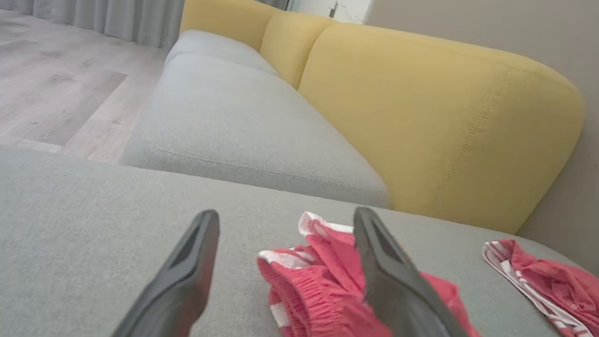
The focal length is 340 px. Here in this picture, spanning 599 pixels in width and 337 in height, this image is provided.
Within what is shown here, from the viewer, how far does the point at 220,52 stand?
178.1 cm

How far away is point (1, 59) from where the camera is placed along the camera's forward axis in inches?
67.04

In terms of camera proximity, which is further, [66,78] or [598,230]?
[66,78]

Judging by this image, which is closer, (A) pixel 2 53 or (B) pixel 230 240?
(B) pixel 230 240

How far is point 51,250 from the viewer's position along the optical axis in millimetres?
249

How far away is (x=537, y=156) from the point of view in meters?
0.72

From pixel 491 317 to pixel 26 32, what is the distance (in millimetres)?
3189

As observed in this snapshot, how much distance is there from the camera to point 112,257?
0.857ft

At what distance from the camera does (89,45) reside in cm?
260.1

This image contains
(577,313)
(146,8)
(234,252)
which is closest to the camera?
(234,252)

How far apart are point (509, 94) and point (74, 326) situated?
749mm

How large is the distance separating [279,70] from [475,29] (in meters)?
1.10

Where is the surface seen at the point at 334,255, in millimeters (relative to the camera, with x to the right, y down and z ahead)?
(27, 69, 267)

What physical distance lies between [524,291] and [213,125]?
1.891 ft

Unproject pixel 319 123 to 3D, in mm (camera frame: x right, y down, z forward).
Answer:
(57, -130, 1010)

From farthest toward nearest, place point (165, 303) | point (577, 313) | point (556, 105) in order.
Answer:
1. point (556, 105)
2. point (577, 313)
3. point (165, 303)

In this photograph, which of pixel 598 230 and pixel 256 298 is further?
pixel 598 230

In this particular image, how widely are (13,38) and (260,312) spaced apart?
2.77 m

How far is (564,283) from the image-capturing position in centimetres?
40.5

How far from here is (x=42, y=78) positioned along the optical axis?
1628mm

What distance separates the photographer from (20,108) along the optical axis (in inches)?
49.70

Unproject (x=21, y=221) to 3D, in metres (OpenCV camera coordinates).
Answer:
(-0.232, 0.044, 0.267)

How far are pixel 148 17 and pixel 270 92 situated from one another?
2795mm
